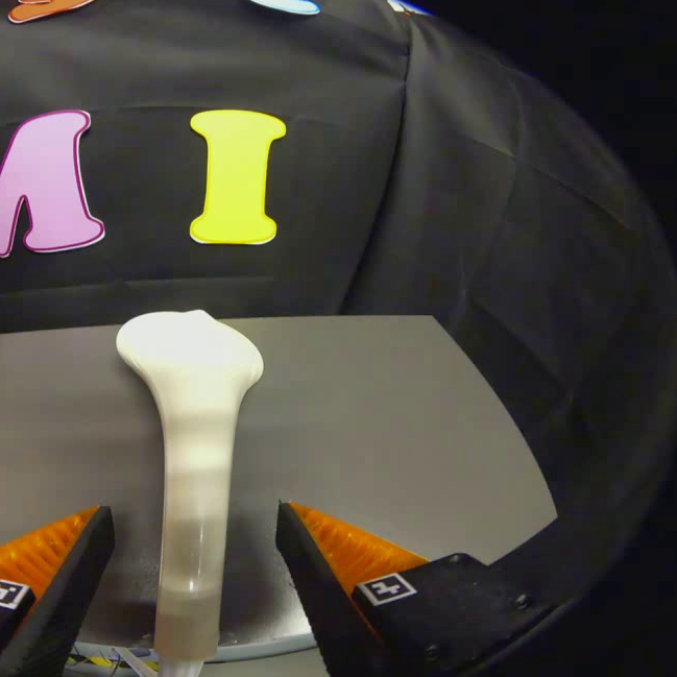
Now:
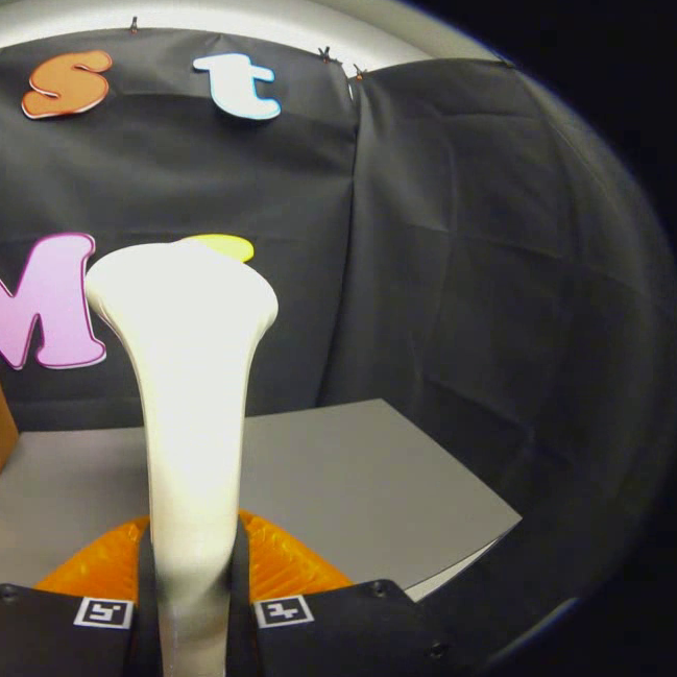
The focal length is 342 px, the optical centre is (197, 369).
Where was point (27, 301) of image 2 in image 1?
[12, 185]
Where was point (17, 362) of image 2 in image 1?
[2, 249]
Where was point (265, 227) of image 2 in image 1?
[301, 109]
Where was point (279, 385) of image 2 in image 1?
[303, 284]
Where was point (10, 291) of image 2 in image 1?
out of view
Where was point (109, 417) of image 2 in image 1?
[106, 307]
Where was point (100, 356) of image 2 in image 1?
[98, 234]
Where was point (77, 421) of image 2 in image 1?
[73, 317]
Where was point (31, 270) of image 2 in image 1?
[16, 153]
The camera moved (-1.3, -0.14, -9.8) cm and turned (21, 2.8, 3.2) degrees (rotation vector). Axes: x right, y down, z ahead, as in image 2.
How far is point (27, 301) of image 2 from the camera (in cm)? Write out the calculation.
Same point in image 1: (12, 185)
Lens distortion: too large to triangulate
Estimated depth ≈ 63.4 cm
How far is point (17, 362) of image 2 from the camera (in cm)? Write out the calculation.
Same point in image 1: (2, 249)
Lens distortion: too large to triangulate
Estimated depth ≈ 68.0 cm
